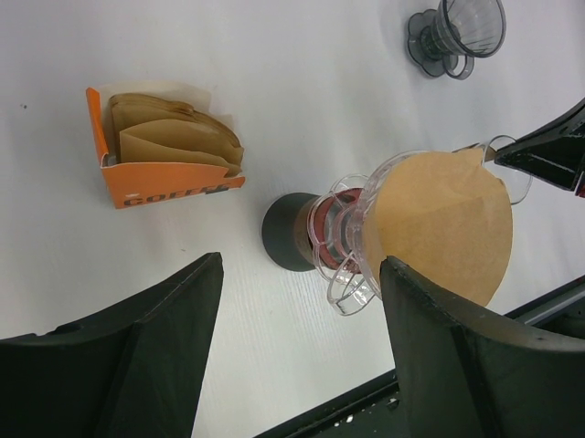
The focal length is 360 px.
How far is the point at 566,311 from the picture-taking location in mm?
594

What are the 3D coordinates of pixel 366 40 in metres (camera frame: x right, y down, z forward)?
(0.091, -0.236, 0.467)

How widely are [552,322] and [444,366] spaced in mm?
646

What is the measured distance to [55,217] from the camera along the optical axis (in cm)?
32.3

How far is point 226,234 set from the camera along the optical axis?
1.261ft

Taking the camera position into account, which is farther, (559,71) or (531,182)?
(559,71)

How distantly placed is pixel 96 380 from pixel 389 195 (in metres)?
0.167

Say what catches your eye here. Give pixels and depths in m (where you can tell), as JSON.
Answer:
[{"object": "clear dripper", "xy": [352, 246]}, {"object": "dark grey dripper", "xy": [457, 32], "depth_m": 0.434}]

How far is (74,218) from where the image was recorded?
0.329 m

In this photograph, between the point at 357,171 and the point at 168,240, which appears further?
the point at 357,171

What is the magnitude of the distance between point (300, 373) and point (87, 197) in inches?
11.57

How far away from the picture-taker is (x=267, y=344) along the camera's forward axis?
39.8cm

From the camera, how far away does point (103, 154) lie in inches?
8.45

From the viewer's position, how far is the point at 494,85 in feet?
1.836

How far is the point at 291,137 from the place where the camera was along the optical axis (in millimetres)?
419

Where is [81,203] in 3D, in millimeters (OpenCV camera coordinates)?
(-202, -15, 332)

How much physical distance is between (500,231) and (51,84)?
15.45 inches

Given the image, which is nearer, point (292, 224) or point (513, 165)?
point (292, 224)
